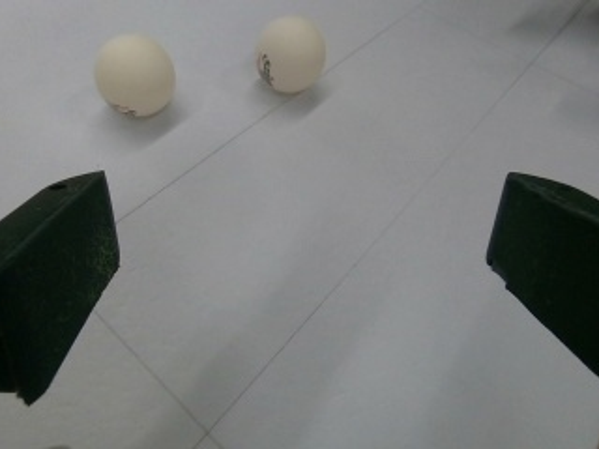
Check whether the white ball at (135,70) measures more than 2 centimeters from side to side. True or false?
true
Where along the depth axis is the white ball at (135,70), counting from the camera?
about 19.4 centimeters
